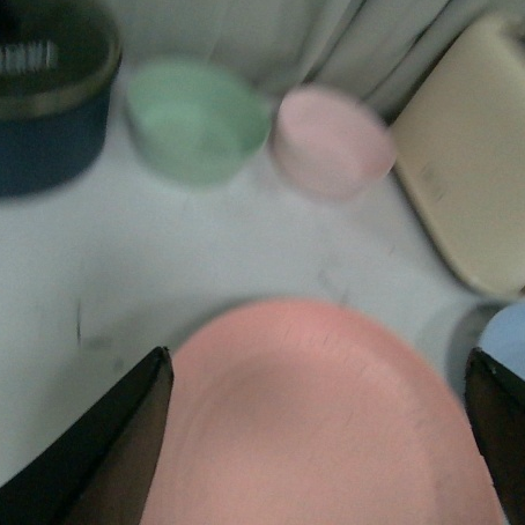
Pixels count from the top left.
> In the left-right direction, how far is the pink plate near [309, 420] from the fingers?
right: 2 centimetres
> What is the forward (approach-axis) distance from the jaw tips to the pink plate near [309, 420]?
around 12 centimetres
